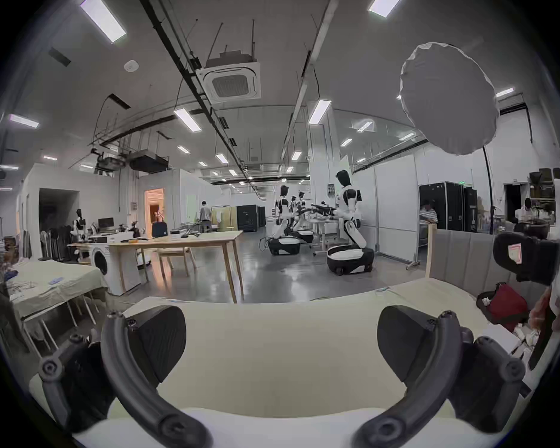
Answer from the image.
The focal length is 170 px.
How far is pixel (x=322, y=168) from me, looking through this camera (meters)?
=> 5.75 m.
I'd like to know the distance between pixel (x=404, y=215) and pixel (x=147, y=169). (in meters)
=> 8.20 m.
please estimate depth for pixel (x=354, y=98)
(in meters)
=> 4.78 m.
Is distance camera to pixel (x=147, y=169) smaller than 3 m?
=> No.
